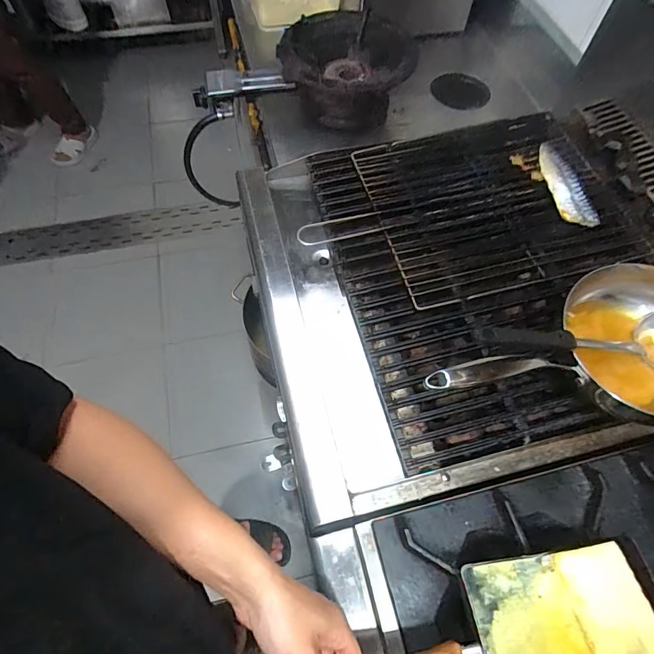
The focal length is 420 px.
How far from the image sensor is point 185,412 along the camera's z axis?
1.498m

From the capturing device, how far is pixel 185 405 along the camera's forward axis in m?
1.505

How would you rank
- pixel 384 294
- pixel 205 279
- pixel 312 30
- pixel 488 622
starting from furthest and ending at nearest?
pixel 205 279
pixel 312 30
pixel 384 294
pixel 488 622

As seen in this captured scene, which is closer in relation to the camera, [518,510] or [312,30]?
[518,510]

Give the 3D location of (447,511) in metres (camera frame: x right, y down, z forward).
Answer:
(0.142, 0.218, 0.498)

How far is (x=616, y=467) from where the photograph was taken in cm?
52.2

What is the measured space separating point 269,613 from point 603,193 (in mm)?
749

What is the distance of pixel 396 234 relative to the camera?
2.156ft

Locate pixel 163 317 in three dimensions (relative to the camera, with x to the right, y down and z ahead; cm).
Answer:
(-61.7, -3.4, 158.9)

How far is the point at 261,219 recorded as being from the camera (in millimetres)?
719

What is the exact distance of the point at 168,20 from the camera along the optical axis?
6.742ft

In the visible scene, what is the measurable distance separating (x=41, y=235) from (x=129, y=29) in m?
1.111

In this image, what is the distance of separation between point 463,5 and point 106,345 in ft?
5.254

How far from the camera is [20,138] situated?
181.0 cm

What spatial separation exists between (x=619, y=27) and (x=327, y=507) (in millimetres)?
991

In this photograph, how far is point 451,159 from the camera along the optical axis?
2.408 feet

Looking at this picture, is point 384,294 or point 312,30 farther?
point 312,30

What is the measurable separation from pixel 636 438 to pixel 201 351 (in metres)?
1.277

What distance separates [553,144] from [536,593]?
67.8 cm

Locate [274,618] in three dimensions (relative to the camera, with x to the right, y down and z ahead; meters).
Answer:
(-0.043, 0.237, 0.343)

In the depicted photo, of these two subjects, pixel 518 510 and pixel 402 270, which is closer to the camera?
pixel 518 510

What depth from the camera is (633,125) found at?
76.8cm

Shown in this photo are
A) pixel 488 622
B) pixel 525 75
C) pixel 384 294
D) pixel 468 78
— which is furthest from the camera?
pixel 525 75
